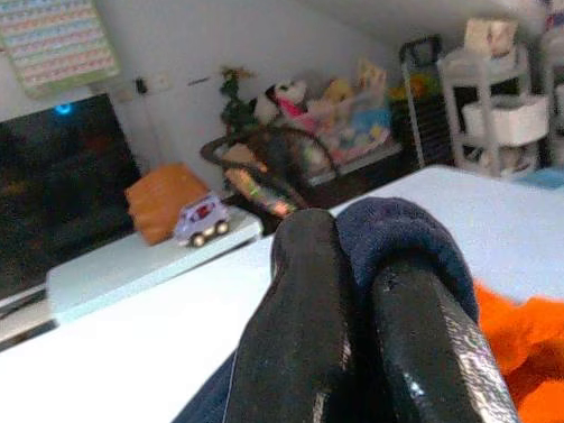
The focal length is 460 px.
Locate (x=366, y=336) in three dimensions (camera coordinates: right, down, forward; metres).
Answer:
(0.012, 0.018, 0.067)

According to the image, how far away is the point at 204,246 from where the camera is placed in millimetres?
1532

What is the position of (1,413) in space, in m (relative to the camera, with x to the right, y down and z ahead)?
(-0.299, 0.217, 0.516)

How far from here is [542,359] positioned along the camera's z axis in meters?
0.29

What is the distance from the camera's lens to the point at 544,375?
290 mm

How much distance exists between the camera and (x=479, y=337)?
6.2 centimetres

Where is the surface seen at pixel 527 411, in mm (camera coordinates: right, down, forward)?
(141, 115, 253)

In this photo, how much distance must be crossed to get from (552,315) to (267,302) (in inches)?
11.52

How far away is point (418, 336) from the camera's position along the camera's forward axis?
0.06 metres

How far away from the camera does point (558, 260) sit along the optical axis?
441mm

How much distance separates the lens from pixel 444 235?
7.6 cm

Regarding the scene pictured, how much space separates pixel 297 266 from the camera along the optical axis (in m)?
0.07

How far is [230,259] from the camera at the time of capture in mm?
725
